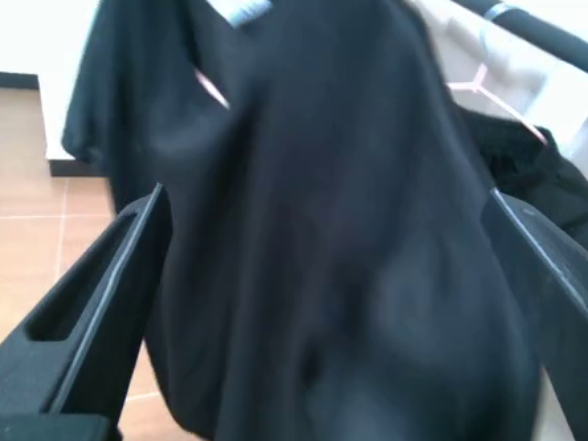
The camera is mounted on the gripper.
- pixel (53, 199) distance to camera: 1.74 m.
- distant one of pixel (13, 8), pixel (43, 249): Pixel (13, 8).
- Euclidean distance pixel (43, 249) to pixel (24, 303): 0.25 m.
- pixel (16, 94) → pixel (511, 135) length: 2.52 m.
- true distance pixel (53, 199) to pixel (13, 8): 0.98 m.
